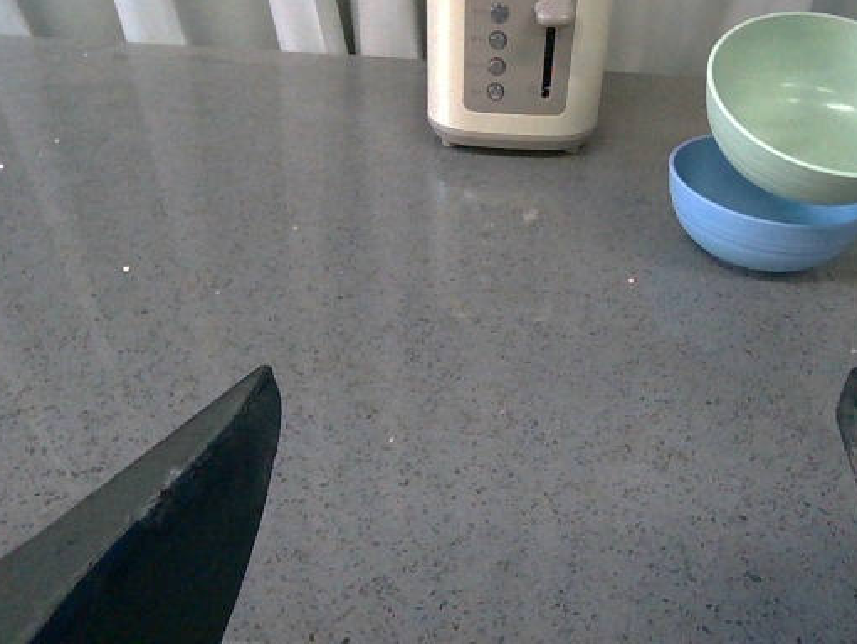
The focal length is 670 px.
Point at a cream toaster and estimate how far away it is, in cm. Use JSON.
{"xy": [518, 24], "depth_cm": 51.6}
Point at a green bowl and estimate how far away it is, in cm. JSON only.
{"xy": [827, 105], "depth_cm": 45.2}
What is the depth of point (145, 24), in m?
0.803
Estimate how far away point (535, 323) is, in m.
0.398
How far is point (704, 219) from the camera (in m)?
0.429
